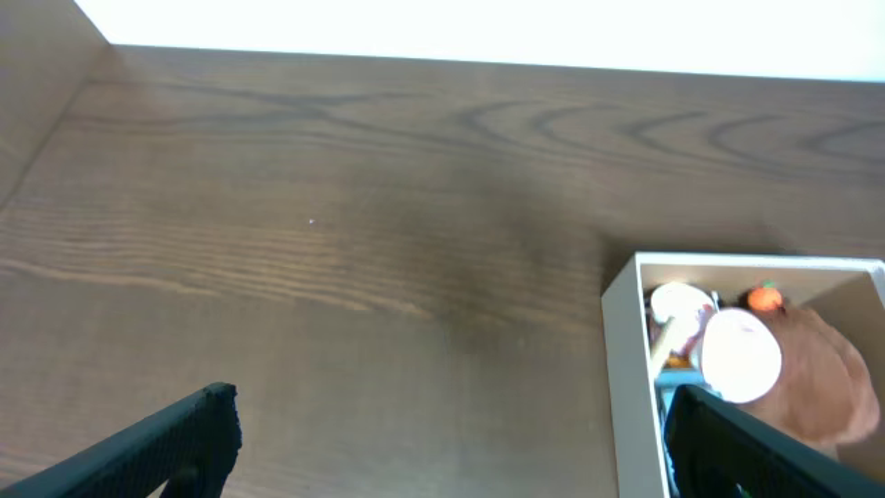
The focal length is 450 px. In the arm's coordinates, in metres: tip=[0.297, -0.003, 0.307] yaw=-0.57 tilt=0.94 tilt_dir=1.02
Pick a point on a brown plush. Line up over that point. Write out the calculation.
Brown plush: pixel (819, 406)
Going straight down, the gripper lands at: (452, 464)
Gap right in the picture ≈ 0.262 m
Gap up in the picture ≈ 0.035 m
Picture right, in the arm's axes = (cos(yaw), sin(yaw)) = (cos(-0.57), sin(-0.57)) = (0.842, -0.540)
Picture up, in the arm's axes = (-sin(yaw), cos(yaw)) = (0.540, 0.842)
Move = gap right × picture right + gap up × picture up = 0.262 × (0.842, -0.540) + 0.035 × (0.540, 0.842) = (0.240, -0.112) m
Target = tip + move = (0.297, -0.003) + (0.240, -0.112) = (0.537, -0.115) m
Length of the move = √(0.240² + (-0.112)²) = 0.265 m
Lined up to begin with (within 0.02 m)? 0.265 ≥ 0.02, so no
